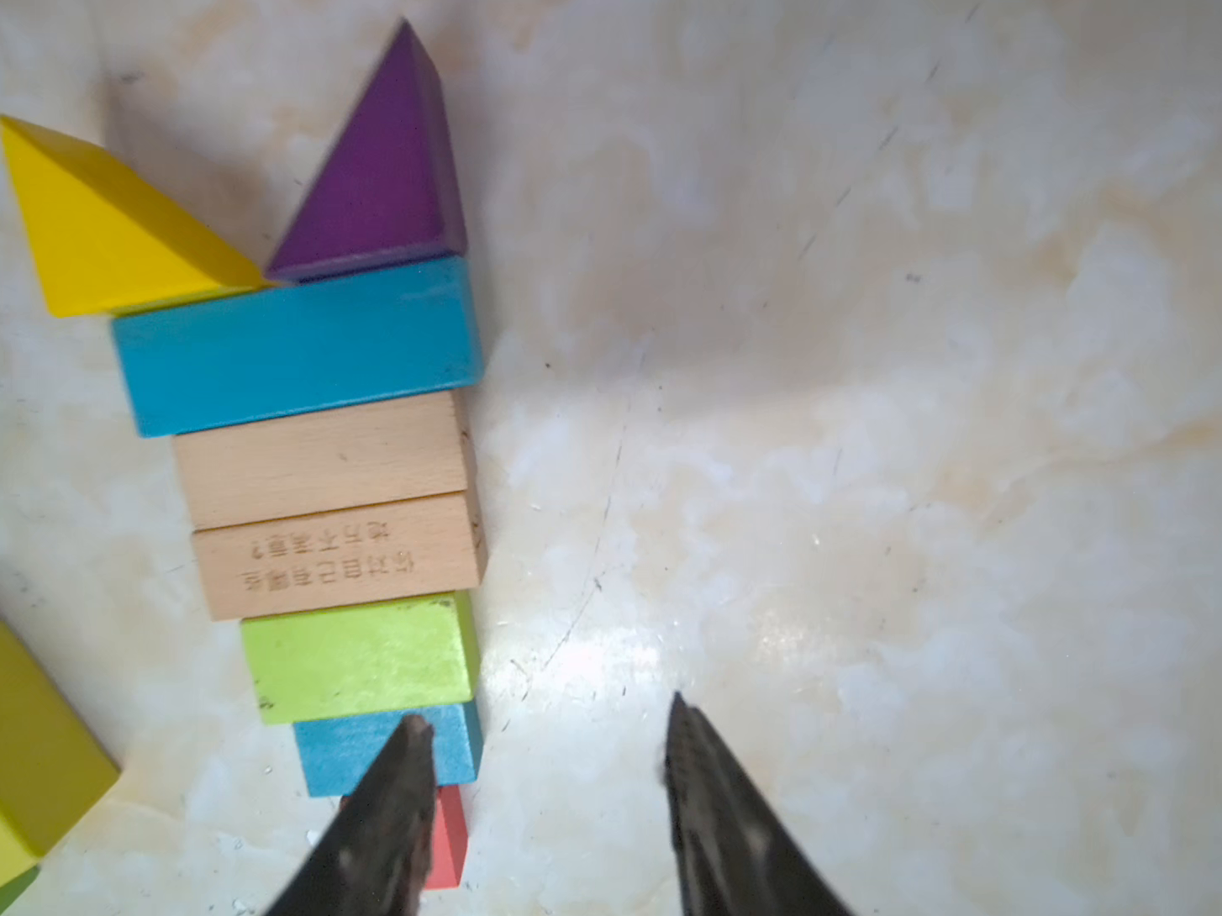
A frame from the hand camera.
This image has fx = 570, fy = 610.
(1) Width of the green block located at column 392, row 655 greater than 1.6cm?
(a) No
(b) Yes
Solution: (b) Yes
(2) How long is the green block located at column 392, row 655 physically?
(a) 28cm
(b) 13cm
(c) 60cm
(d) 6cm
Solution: (d) 6cm
